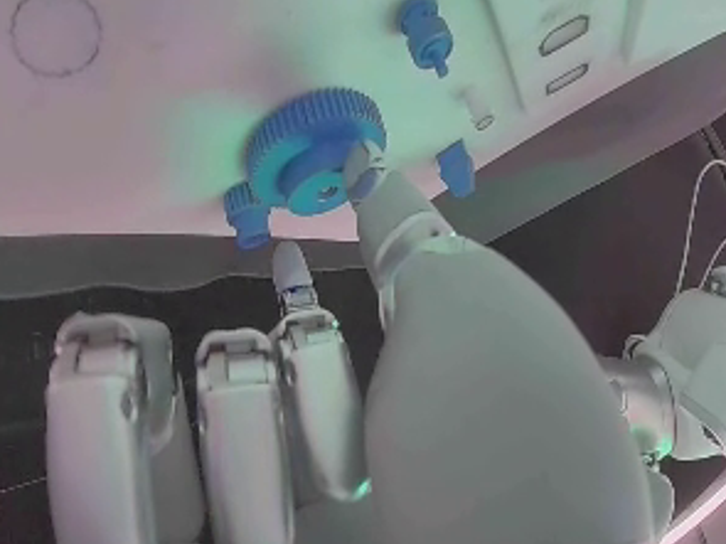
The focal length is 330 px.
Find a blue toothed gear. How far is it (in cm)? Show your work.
Position in the image: (296, 158)
Endpoints: (272, 205), (355, 91)
Apparent size = √((355 - 272)² + (205 - 91)²) = 141 px
Physical size ≈ 5.2 cm
Distance = focal length · physical size / apparent size = 330 · 5.2 / 141 = 12.2 cm
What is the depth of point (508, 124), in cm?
19.2
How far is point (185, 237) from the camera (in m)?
0.16
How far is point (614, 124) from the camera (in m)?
0.26
